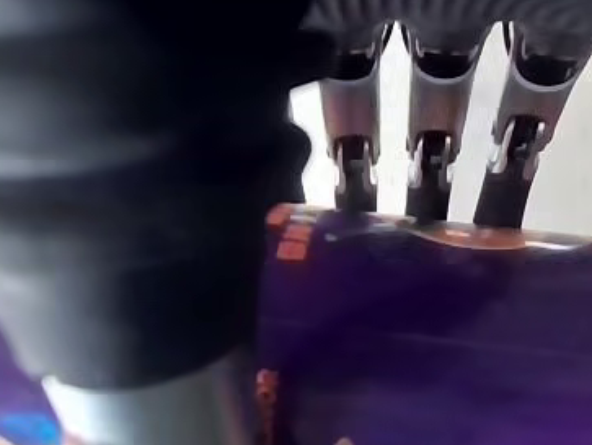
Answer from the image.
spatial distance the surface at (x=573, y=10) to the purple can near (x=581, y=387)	6.0 cm
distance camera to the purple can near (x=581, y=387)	7.8 cm
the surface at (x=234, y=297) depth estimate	6.2 cm
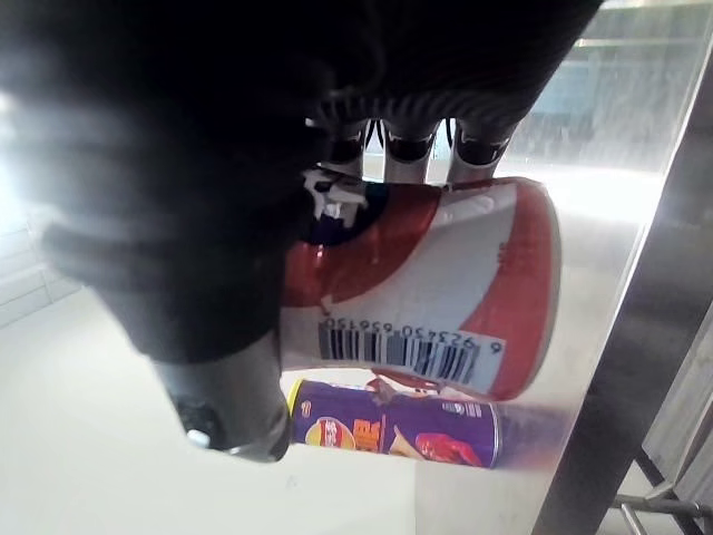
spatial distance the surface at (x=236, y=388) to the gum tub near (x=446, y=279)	6.6 cm
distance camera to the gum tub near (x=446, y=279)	10.2 cm
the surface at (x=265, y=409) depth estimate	8.7 cm
